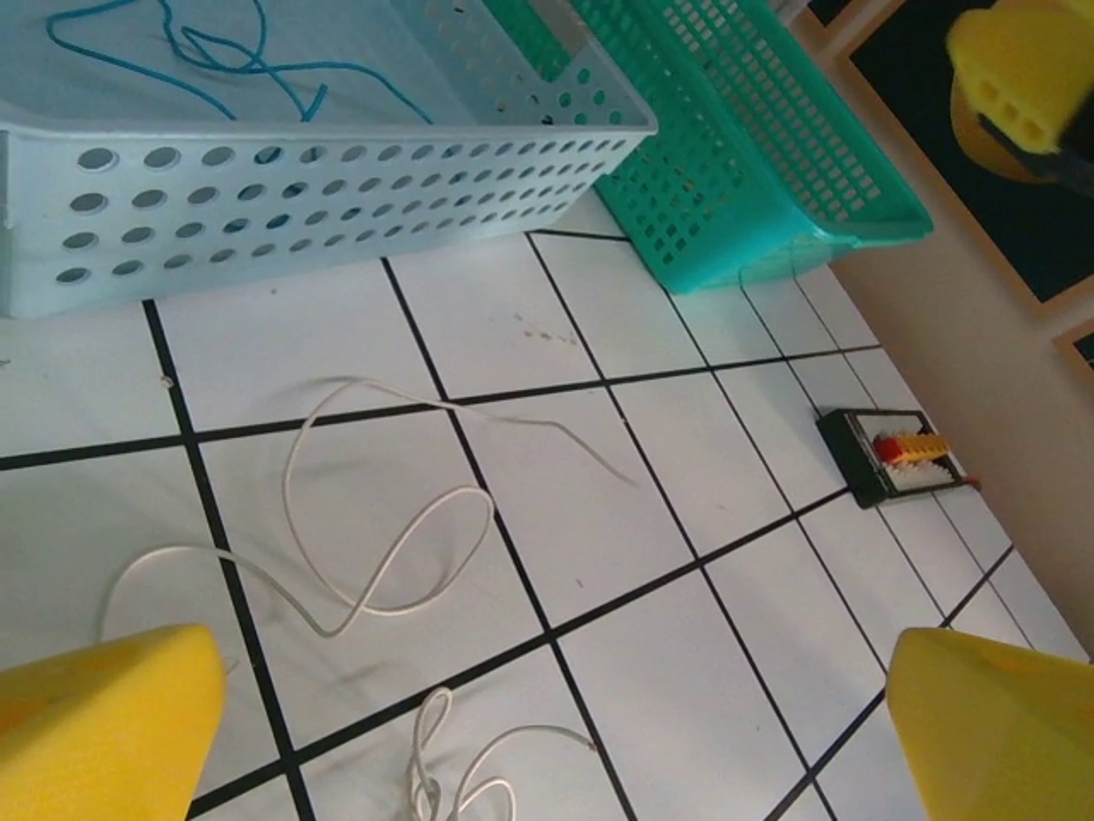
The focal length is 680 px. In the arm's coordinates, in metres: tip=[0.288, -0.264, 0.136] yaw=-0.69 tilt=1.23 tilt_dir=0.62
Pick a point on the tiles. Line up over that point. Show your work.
Tiles: at (684, 652)
Where the gripper would land: (269, 796)
Gap right in the image ~ 0.157 m
Gap up in the image ~ 0.070 m
Image right, in the arm's axes = (cos(yaw), sin(yaw)) = (cos(-0.69), sin(-0.69)) = (0.771, -0.637)
Image up, in the arm's axes = (-sin(yaw), cos(yaw)) = (0.637, 0.771)
Move = gap right * image right + gap up * image up = 0.157 * (0.771, -0.637) + 0.070 * (0.637, 0.771) = (0.166, -0.046) m
Goal = tip + move = (0.288, -0.264) + (0.166, -0.046) = (0.454, -0.310) m
Length of the move = sqrt(0.166**2 + (-0.046)**2) = 0.172 m
Lined up already (within 0.02 m)? 0.172 >= 0.02, so no
